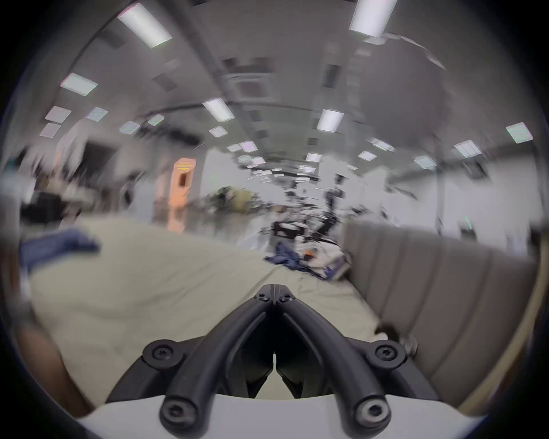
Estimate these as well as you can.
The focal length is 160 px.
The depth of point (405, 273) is 408 mm.
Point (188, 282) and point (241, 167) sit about 6632 mm from each other.
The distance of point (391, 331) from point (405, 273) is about 199 mm.
